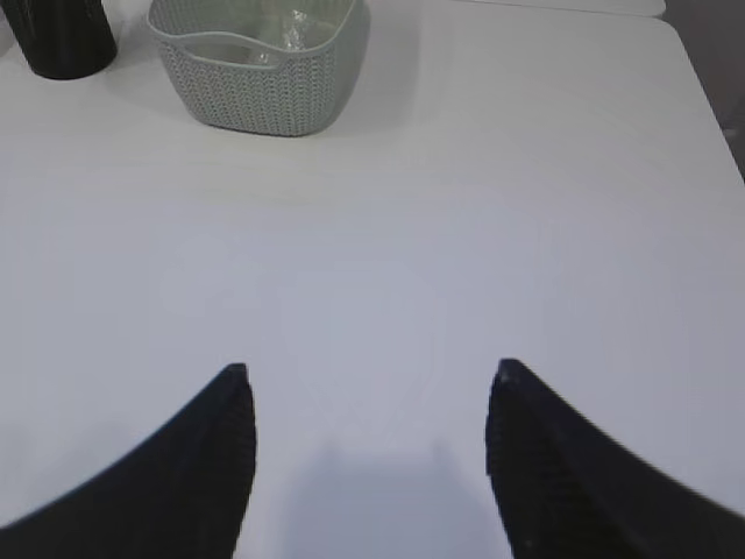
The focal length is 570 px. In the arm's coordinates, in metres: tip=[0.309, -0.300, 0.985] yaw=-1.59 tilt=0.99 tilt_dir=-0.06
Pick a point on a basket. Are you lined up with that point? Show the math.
Basket: pixel (262, 87)
Going straight down, the gripper lands at: (336, 524)
Offset right in the picture ≈ -0.064 m
Offset up in the picture ≈ 0.302 m
Picture right, in the arm's axes = (cos(yaw), sin(yaw)) = (cos(-1.59), sin(-1.59)) = (-0.019, -1.000)
Picture up, in the arm's axes = (-sin(yaw), cos(yaw)) = (1.000, -0.019)
Move = offset right × picture right + offset up × picture up = -0.064 × (-0.019, -1.000) + 0.302 × (1.000, -0.019) = (0.303, 0.058) m
Target = tip + move = (0.309, -0.300) + (0.303, 0.058) = (0.612, -0.242) m
Length of the move = √(0.303² + 0.058²) = 0.309 m
Lined up (within 0.02 m)? 0.309 ≥ 0.02, so no
